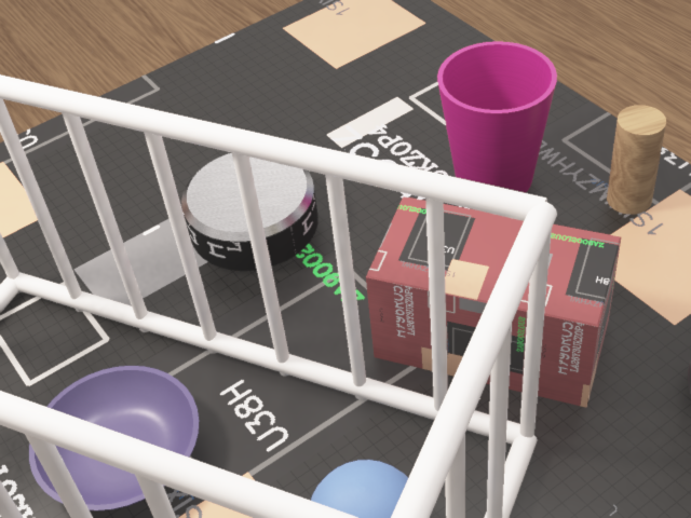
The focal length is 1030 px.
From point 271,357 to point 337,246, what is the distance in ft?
0.401

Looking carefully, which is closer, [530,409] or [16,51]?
[530,409]

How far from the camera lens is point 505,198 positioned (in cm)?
42.1

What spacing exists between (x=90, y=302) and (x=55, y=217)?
102 mm

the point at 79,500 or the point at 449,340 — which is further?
the point at 449,340

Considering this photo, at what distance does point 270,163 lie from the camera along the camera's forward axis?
2.191ft

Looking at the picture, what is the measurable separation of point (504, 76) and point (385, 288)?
0.651ft

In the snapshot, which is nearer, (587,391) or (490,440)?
(490,440)

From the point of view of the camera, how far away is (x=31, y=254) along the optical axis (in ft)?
2.228

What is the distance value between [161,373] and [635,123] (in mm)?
316

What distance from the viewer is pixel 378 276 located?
543mm

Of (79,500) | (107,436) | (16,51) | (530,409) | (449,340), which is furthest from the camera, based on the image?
(16,51)

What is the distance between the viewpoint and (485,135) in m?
0.623

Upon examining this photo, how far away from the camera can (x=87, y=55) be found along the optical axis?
6.993 feet

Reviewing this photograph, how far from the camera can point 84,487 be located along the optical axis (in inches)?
21.49

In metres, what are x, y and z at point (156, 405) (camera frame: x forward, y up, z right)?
(0.576, -0.082, -0.106)

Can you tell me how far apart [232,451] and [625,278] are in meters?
0.256

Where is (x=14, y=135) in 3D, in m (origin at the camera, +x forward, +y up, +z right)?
(0.539, 0.065, -0.174)

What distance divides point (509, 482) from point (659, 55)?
5.312ft

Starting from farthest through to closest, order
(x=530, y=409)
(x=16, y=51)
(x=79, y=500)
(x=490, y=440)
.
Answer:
(x=16, y=51) → (x=530, y=409) → (x=490, y=440) → (x=79, y=500)

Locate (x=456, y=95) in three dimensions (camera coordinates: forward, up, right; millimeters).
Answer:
(664, 106, 71)

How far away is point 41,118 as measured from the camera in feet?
6.553

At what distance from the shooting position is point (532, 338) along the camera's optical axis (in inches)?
18.71
